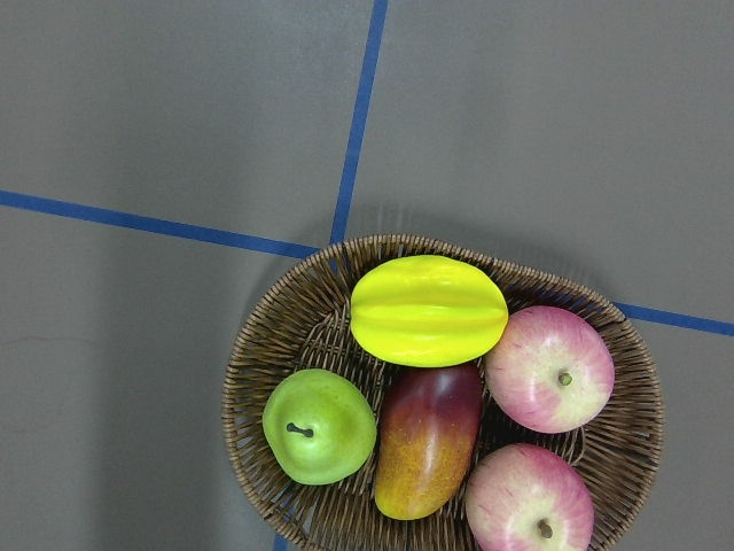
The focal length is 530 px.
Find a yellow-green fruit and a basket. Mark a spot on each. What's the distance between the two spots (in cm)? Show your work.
Yellow-green fruit: pixel (427, 310), depth ≈ 32.6 cm
Basket: pixel (296, 327), depth ≈ 38.2 cm
Difference across the image ≈ 9.0 cm
Depth difference = 38.2 - 32.6 = 5.6 cm
Distance = √(difference across the image² + depth difference²) = √(9.0² + 5.6²) = 10.6 cm
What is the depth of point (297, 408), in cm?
32.1
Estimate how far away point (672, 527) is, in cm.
42.3
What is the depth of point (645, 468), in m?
0.365
